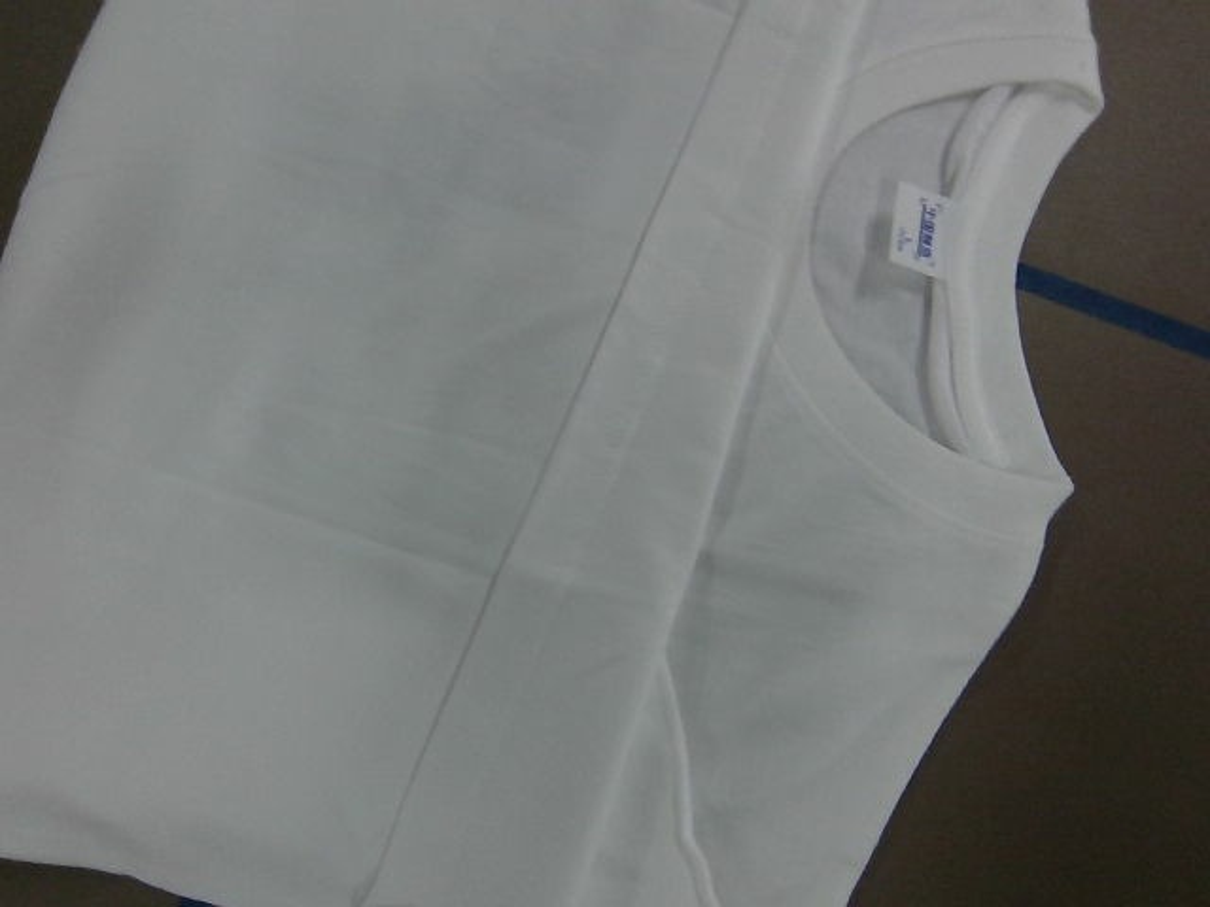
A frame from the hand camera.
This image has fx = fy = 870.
gripper aperture needed for the small label at x=921, y=212?
1.9 centimeters.

How long is the small label at x=921, y=212 please?
1. 3.0 centimeters
2. 7.4 centimeters
3. 11.8 centimeters
4. 4.7 centimeters
1

